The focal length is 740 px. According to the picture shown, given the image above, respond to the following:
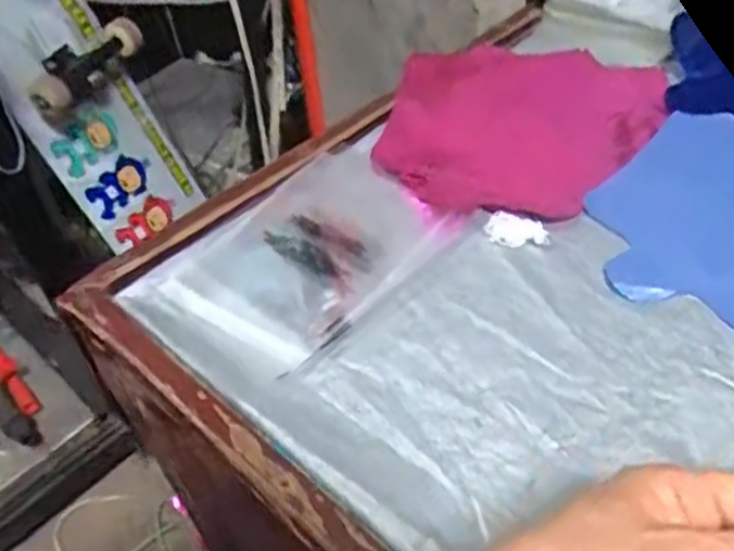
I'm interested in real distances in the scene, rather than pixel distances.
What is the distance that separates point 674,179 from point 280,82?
630mm

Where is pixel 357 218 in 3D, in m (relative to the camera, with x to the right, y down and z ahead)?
(-0.007, -0.041, 0.540)

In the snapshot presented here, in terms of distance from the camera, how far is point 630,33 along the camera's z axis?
68.0cm

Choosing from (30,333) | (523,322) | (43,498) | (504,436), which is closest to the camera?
(504,436)

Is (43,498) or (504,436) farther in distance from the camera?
(43,498)

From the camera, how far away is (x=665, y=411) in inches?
15.94

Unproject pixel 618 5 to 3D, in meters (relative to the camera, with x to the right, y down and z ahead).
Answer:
(0.232, -0.250, 0.687)

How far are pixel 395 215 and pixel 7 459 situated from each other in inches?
32.22

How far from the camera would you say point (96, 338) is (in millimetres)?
457

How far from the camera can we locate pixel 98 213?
1.061 m

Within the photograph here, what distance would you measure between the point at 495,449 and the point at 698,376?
0.125 m

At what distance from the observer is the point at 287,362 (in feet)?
1.449

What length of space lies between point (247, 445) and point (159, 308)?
138mm

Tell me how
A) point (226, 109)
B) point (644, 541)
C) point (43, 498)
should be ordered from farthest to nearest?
1. point (226, 109)
2. point (43, 498)
3. point (644, 541)

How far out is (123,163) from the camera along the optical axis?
42.38 inches

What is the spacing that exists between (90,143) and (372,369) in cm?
80.1

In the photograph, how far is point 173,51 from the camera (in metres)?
1.763

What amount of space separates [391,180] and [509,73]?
7.73 inches

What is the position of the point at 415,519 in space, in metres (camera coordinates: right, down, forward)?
(0.024, 0.120, 0.365)

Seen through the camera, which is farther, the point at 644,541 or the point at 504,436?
the point at 504,436

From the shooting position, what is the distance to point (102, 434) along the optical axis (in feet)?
3.744

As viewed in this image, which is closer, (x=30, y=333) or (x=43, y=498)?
(x=43, y=498)

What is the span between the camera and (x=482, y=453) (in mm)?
395
